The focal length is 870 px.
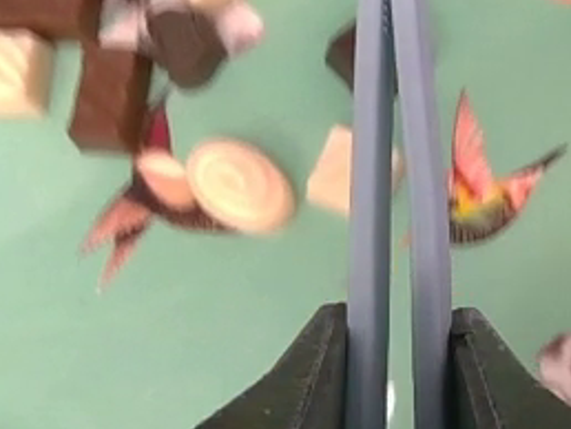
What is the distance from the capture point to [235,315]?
28.1 cm

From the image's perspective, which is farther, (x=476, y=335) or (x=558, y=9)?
(x=558, y=9)

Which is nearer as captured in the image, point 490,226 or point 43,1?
point 490,226

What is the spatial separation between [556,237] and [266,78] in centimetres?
11.0

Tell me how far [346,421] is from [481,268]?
0.160 meters

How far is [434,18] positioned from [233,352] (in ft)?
0.427

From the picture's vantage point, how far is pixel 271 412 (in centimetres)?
9.8

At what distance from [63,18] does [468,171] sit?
0.471 ft

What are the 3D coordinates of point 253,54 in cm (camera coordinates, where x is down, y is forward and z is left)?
(-5.5, 30.0, 1.0)

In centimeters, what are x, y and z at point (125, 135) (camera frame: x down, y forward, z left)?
(-2.5, 29.0, 5.1)

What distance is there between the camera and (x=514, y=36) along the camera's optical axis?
0.286 m

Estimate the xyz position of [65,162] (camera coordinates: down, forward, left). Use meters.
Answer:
(-0.017, 0.303, 0.073)

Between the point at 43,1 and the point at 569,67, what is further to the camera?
the point at 43,1

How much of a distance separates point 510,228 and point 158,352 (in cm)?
11.9

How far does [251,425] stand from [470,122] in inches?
8.10

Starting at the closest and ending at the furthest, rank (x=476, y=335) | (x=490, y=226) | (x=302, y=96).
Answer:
1. (x=476, y=335)
2. (x=490, y=226)
3. (x=302, y=96)

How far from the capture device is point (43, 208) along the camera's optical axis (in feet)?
0.988

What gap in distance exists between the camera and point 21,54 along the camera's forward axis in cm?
29.9

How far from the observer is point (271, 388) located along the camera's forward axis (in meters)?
0.106

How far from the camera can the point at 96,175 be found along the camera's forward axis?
0.300 metres

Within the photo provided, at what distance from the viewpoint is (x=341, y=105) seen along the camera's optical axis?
291 mm

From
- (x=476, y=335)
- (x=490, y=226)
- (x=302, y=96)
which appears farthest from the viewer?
(x=302, y=96)

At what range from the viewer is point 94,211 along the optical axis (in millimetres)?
298
